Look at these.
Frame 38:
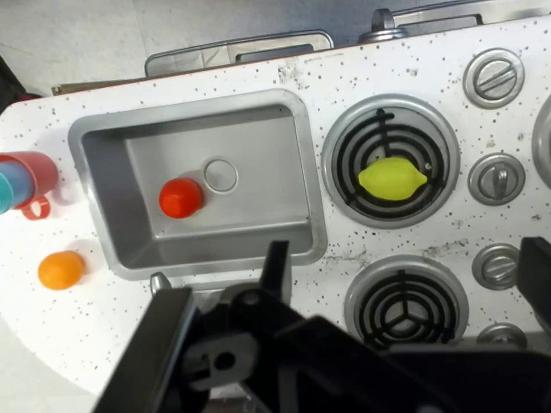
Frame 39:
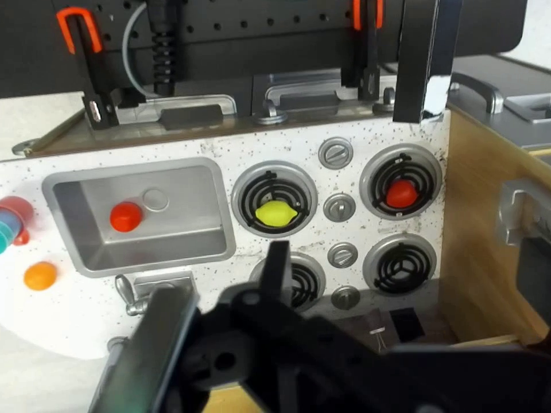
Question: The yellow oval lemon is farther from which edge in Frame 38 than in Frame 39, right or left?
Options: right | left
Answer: left

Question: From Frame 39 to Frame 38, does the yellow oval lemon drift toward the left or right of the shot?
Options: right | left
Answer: right

